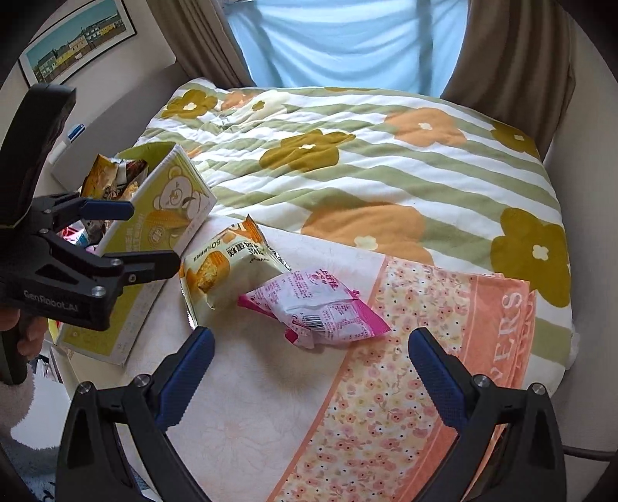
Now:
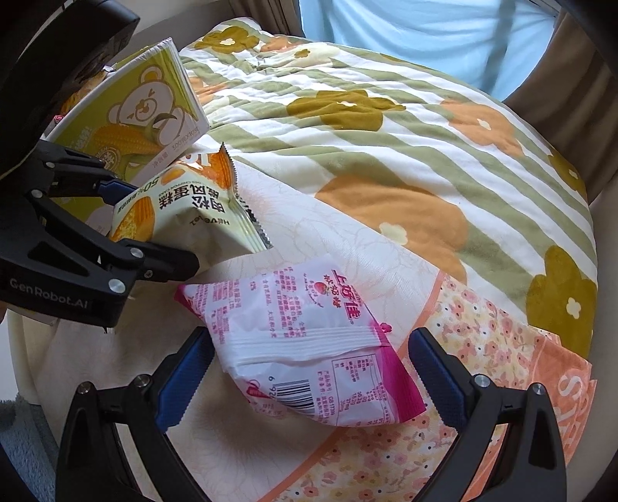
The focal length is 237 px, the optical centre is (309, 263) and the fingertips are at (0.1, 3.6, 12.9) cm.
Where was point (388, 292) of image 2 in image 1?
[353, 274]
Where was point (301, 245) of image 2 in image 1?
[300, 261]
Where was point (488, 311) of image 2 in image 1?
[424, 270]
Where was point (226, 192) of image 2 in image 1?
[259, 244]
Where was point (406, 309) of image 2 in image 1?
[366, 280]
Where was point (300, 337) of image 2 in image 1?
[310, 297]
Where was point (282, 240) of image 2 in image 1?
[291, 261]
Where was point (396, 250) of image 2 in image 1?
[356, 251]
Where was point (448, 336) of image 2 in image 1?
[396, 288]
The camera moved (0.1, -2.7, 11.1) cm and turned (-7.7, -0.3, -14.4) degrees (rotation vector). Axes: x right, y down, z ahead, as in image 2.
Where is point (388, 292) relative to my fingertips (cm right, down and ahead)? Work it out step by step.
Match in image 1: (353, 274)
Lens distortion: small
Without the rotation = (353, 274) rotated by (7.7, 0.3, 14.4) degrees = (354, 253)
Shift in y = 253 - 292 = -39 px
Pixels from centre = 253 - 263 = -10 px
Depth = (focal length · move down - pixels from centre · move ahead) / shift = (237 · (-2.7) - (-10) · 11.1) / (-39) = (-639.9 - (-111)) / (-39) = -528.9 / (-39) = 13.6 cm
Right of the camera ≈ 4.7 cm
Down from the camera ≈ 1.8 cm
Offset = (right, down, depth) - fingertips = (4.7, 1.8, 13.6) - (0.1, 3.6, 12.9) = (4.6, -1.8, 0.7) cm
Between the fingers? maybe
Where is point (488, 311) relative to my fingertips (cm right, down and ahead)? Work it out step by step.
Match in image 1: (424, 270)
Lens distortion: too large to triangulate
Depth by eye ≈ 12.7 cm
Right of the camera ≈ 12.4 cm
Down from the camera ≈ 3.3 cm
Offset = (right, down, depth) - fingertips = (12.4, 3.3, 12.7) - (0.1, 3.6, 12.9) = (12.3, -0.3, -0.2) cm
Between the fingers? no
